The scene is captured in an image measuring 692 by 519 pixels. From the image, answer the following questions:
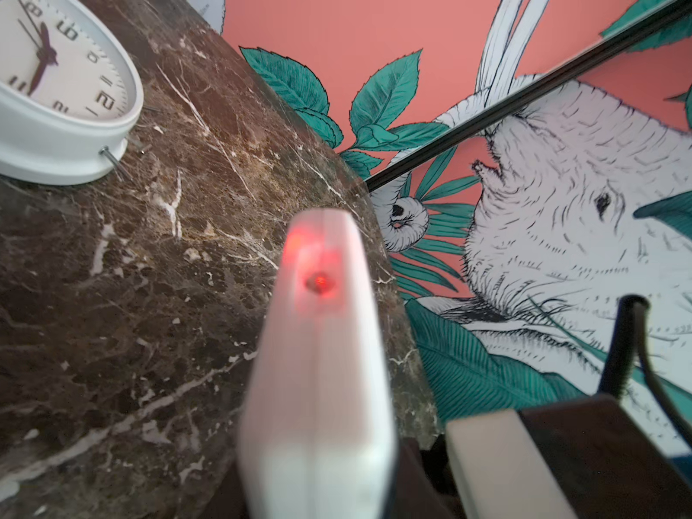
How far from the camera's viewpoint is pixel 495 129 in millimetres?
831

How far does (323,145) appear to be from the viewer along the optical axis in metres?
0.685

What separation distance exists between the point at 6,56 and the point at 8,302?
0.122 meters

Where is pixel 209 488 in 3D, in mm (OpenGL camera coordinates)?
(-95, -148, -197)

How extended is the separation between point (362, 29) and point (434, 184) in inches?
17.89

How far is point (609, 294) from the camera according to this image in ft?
2.151

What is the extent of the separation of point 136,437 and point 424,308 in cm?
73.8

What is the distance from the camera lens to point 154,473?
0.172 metres

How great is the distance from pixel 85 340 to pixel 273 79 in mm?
555

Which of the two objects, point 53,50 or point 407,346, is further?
point 407,346

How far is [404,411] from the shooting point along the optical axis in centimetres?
53.3

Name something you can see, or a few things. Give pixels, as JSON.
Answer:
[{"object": "red light", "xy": [320, 283]}]

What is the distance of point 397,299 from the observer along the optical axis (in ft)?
2.448

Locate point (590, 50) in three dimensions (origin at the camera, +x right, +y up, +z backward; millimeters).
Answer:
(576, 466, -735)

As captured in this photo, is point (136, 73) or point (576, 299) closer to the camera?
point (136, 73)

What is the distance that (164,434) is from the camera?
18.4 centimetres

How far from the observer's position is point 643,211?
2.147 feet

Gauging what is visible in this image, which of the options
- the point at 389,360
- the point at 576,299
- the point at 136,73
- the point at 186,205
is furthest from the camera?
the point at 576,299
